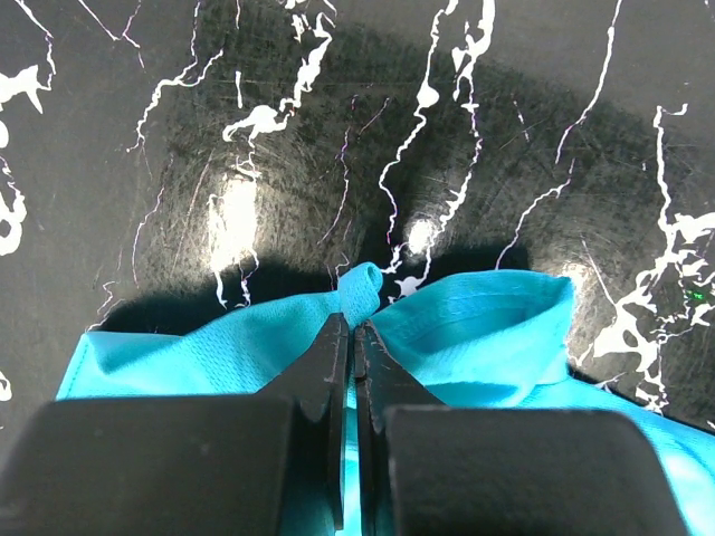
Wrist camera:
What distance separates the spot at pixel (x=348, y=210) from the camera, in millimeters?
Around 159 millimeters.
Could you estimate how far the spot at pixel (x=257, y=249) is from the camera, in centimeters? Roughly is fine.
The spot at pixel (x=257, y=249) sits about 16 centimeters away.
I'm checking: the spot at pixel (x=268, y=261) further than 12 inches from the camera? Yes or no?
no
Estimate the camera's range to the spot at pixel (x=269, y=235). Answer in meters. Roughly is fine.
Close to 0.16 meters.
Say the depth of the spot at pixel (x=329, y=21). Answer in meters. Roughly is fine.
Roughly 0.14 meters from the viewpoint.
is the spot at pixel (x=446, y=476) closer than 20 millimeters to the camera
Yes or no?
no
